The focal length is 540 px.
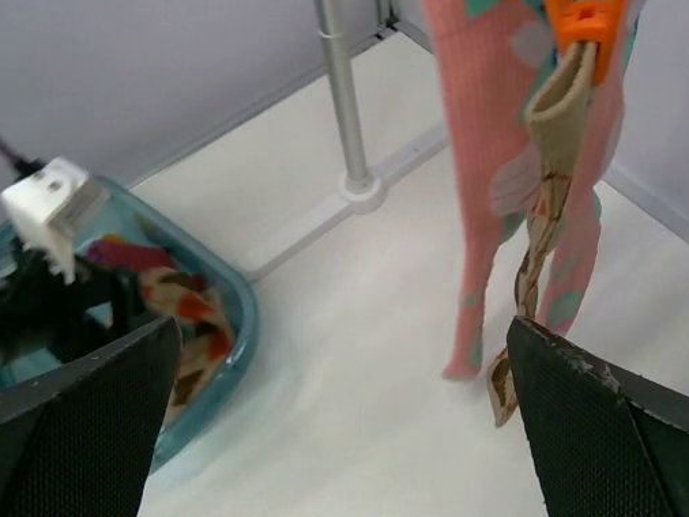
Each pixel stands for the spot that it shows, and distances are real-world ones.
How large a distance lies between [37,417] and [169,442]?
0.43 m

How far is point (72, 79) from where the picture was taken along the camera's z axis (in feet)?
2.20

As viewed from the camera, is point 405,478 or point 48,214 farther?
point 405,478

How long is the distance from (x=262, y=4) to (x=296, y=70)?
13.1 cm

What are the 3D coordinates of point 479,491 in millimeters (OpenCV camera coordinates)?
(125, 215, 489)

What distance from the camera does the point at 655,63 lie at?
52.3 cm

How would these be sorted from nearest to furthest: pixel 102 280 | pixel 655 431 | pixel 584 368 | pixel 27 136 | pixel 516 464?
pixel 655 431 < pixel 584 368 < pixel 102 280 < pixel 516 464 < pixel 27 136

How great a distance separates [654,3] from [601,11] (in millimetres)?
415

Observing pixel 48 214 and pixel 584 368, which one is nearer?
pixel 584 368

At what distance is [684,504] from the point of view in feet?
0.23

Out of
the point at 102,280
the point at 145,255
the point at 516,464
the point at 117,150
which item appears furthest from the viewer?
the point at 117,150

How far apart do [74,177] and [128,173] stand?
1.682 feet

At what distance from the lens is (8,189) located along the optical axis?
0.34m

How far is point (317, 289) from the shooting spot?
62.2 cm

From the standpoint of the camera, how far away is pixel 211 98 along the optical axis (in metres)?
0.81

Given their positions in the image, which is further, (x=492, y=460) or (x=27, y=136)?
(x=27, y=136)

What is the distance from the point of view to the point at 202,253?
57.9cm

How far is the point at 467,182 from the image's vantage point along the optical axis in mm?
269

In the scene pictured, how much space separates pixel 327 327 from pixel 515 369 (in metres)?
0.46

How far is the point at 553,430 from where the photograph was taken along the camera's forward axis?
0.12 m

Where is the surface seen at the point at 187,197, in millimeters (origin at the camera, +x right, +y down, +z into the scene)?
(-212, -82, 722)

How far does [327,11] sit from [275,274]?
0.31 meters

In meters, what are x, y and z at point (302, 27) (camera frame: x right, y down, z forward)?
(-0.063, -0.353, 0.812)
